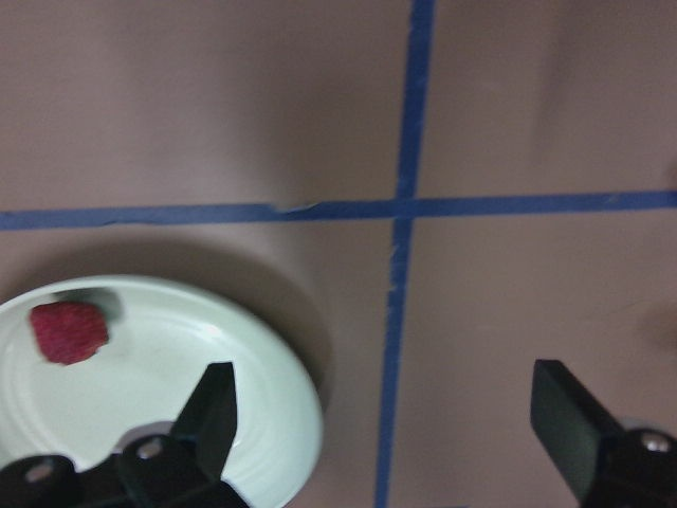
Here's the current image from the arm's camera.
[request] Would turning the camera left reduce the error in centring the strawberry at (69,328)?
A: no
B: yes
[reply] B
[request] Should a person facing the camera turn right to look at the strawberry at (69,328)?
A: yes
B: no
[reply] A
